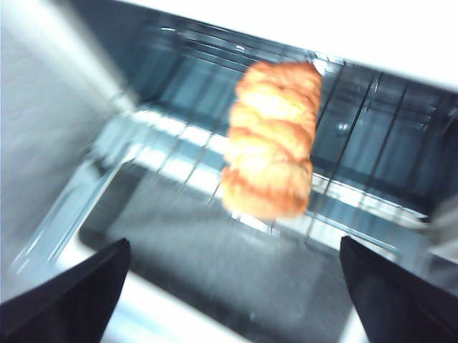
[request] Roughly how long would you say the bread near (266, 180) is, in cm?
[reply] 9.4 cm.
